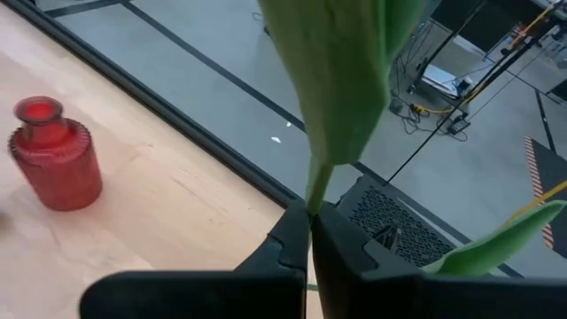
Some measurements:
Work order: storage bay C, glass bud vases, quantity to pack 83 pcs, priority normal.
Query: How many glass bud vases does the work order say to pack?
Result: The work order says to pack 83 pcs.
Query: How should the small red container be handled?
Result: Gently, as it looks like glass.
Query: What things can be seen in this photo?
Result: There is a small red glass vase on a wooden table, green leaves, a black gripper, and a floor with cables and equipment behind.
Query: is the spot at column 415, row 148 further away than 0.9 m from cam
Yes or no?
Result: Yes.
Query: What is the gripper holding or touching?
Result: A green stem with leaves.
